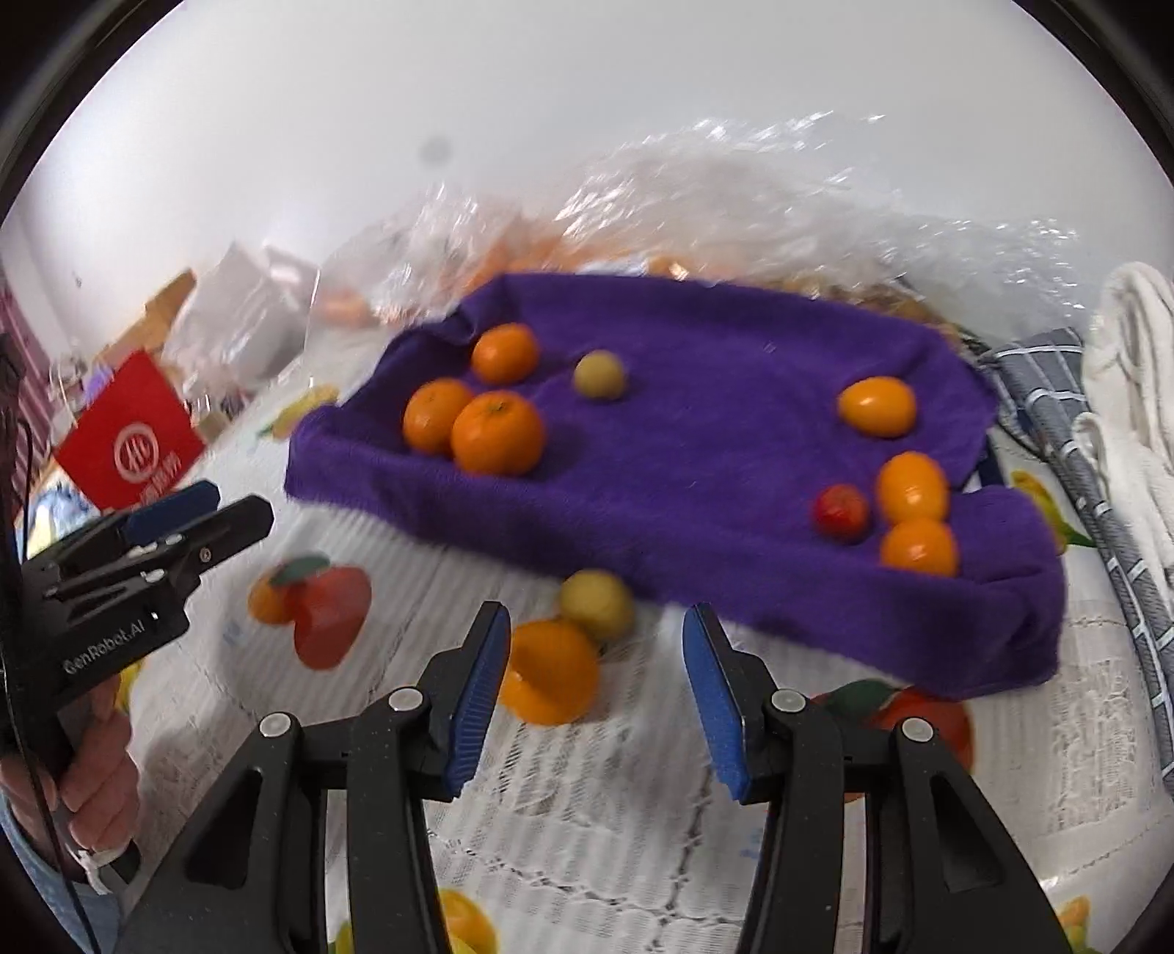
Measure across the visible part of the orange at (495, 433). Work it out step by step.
Actual size ≈ 4.2 cm
Opposite edges: (452, 433), (544, 433)
Apparent size = 544 - 452 = 92 px
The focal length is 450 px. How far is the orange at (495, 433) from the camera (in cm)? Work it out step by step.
Distance from the camera = focal length * actual size / apparent size = 450 * 4.2 / 92 = 20.5 cm
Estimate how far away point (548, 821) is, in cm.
11.4
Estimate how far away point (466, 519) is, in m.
0.174
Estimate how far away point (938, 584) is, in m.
0.111
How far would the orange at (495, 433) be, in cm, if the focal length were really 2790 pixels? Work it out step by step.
Distance from the camera = focal length * actual size / apparent size = 2790 * 4.2 / 92 = 127.4 cm
